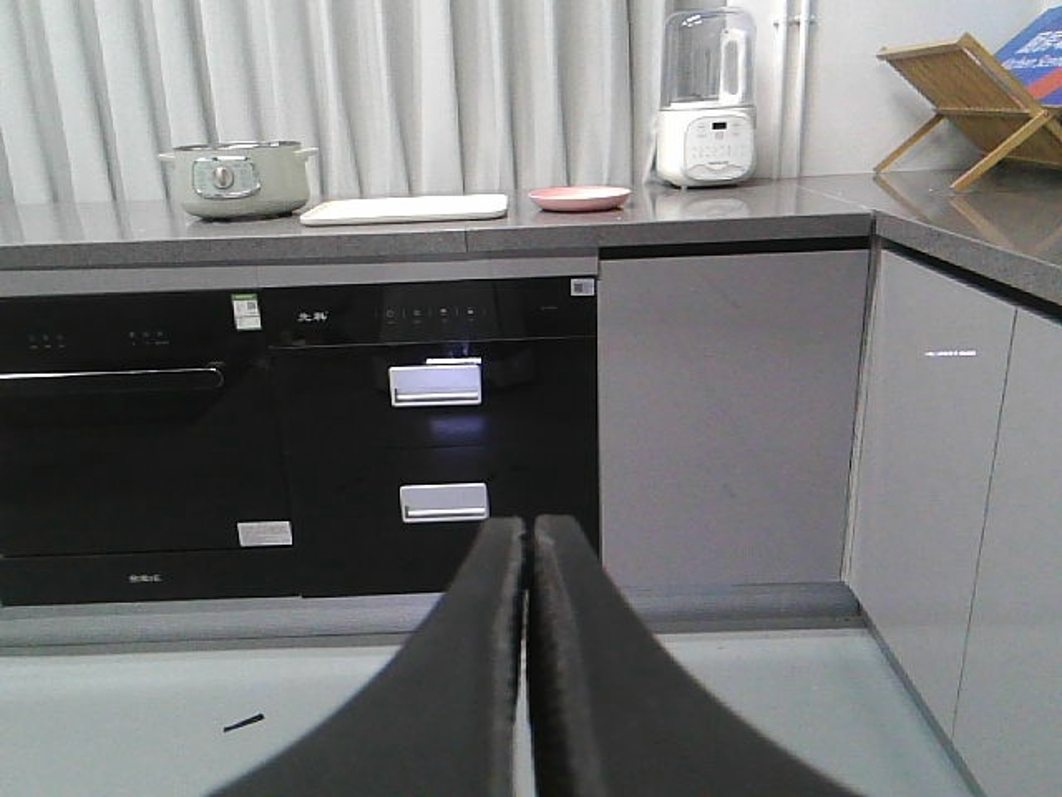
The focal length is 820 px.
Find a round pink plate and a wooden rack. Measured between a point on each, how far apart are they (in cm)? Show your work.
Round pink plate: at (566, 198), depth ≈ 148.2 cm
Wooden rack: at (968, 87), depth ≈ 157.3 cm
Gap in the image plane ≈ 79.9 cm
Depth gap = 157.3 - 148.2 = 9.1 cm
Total distance = √(gap in the image plane² + depth gap²) = √(79.9² + 9.1²) = 80.4 cm
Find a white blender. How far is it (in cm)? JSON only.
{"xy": [706, 123], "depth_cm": 171.5}
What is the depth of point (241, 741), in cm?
141.5
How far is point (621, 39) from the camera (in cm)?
185.5
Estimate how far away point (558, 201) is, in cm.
148.9
